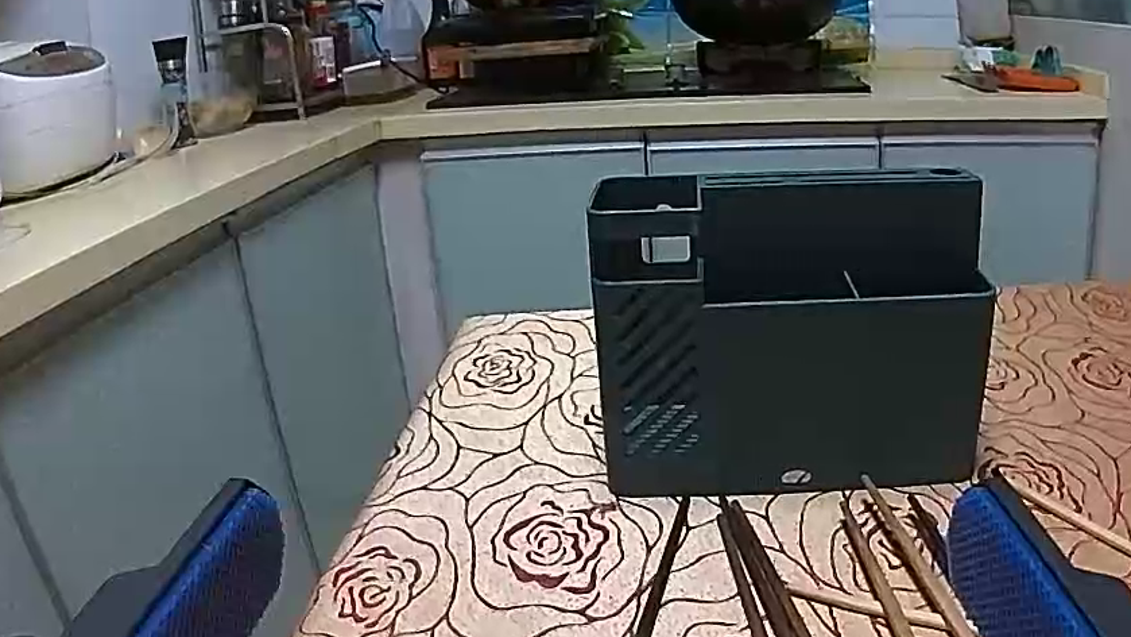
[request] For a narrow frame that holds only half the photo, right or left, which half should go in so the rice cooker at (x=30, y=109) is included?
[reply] Left
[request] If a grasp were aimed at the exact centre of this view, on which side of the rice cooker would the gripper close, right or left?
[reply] Right
